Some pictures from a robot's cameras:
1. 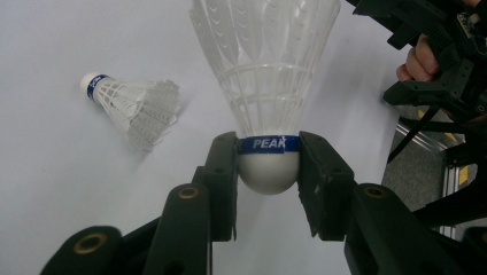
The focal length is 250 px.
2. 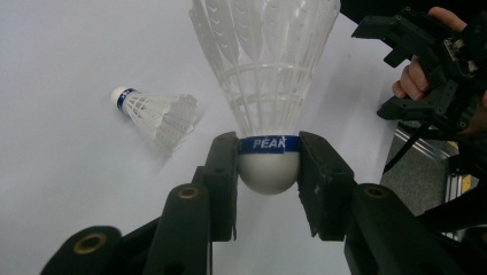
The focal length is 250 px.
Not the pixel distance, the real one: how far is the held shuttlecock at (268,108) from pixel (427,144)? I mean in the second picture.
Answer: I get 1503 millimeters.
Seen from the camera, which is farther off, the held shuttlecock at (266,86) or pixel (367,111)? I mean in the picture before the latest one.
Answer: Pixel (367,111) is more distant.
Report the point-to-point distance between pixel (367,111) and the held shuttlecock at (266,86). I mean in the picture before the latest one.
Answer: I get 268 millimeters.
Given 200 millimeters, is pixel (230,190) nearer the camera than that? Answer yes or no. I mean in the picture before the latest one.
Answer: yes
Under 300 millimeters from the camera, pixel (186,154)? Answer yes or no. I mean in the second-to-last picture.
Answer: yes
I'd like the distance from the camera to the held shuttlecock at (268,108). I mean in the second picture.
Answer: 92 millimeters.
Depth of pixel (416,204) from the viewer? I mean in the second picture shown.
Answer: Pixel (416,204) sits about 1104 millimeters away.
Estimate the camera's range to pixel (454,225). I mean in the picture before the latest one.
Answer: About 496 millimeters from the camera.
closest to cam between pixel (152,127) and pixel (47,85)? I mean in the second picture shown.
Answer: That would be pixel (152,127).
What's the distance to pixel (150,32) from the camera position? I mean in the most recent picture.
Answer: Pixel (150,32) sits about 300 millimeters away.
